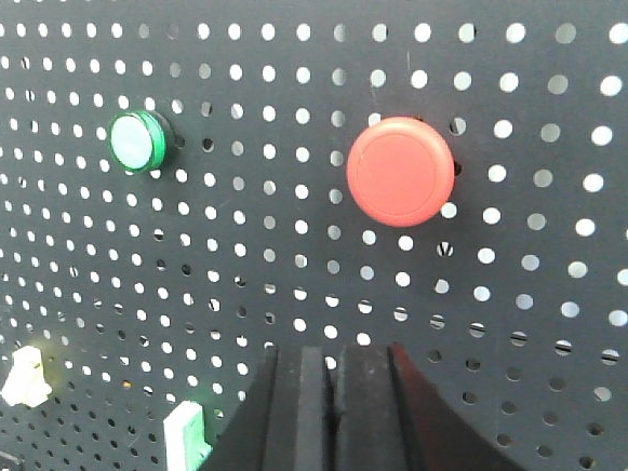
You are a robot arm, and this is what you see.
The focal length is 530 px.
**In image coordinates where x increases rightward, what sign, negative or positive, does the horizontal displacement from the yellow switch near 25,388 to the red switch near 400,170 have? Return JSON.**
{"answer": "positive"}

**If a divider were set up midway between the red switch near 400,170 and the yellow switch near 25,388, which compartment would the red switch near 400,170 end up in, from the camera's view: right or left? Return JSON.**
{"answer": "right"}

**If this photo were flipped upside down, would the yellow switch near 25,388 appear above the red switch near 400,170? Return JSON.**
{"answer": "yes"}

